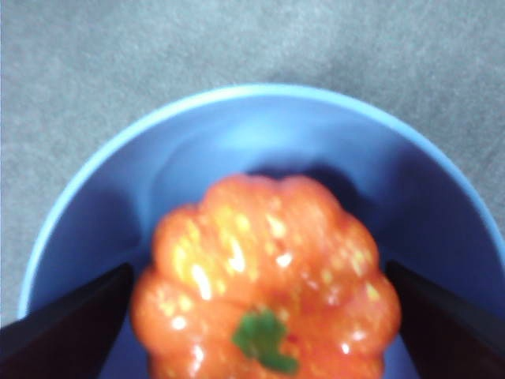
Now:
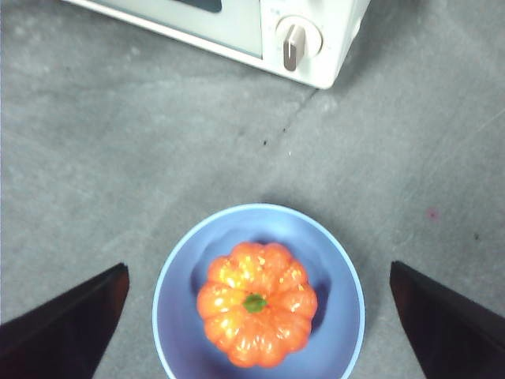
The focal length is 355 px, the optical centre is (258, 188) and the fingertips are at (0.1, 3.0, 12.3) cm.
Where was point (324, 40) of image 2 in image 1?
out of view
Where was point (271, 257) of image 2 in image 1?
[299, 219]
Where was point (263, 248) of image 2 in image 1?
[279, 192]
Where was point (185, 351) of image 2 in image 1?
out of view
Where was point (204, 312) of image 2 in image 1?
[145, 344]
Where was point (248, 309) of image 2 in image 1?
[245, 349]
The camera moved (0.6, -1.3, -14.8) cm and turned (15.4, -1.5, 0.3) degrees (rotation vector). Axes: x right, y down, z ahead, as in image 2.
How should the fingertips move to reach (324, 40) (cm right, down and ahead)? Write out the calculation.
In image 1: out of view, so can't triangulate
Estimated depth ≈ 25.5 cm
Right of the camera = (x − centre x) × depth ÷ focal length = (324 − 258) × 25.5 ÷ 355 = 4.7 cm
Down from the camera = (y − centre y) × depth ÷ focal length = (40 − 188) × 25.5 ÷ 355 = -10.6 cm
Offset = (right, down, depth) − fingertips = (4.7, -10.6, 25.5) − (0.1, 3.0, 12.3) = (4.6, -13.6, 13.2) cm
Between the fingers? no
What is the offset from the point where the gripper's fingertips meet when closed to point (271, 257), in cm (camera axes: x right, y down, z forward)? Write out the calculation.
In image 1: (299, 219)
Lens distortion: small
With the camera's turn undone = (299, 219) rotated by (-15.4, 1.5, -0.3) degrees = (312, 320)
Parallax in y = 320 − 257 = 63 px
Pixels from centre = 320 − 188 = 132 px
Depth = (focal length × move down − pixels from centre × move ahead) ÷ parallax = (355 × (-1.3) − 132 × (-14.8)) ÷ 63 = (-461.5 − (-1953.6)) ÷ 63 = 1492.1 ÷ 63 = 23.7 cm
Right of the camera = (x − centre x) × depth ÷ focal length = (271 − 258) × 23.7 ÷ 355 = 0.9 cm
Down from the camera = (y − centre y) × depth ÷ focal length = (257 − 188) × 23.7 ÷ 355 = 4.6 cm
Offset = (right, down, depth) − fingertips = (0.9, 4.6, 23.7) − (0.1, 3.0, 12.3) = (0.8, 1.6, 11.4) cm
Between the fingers? no
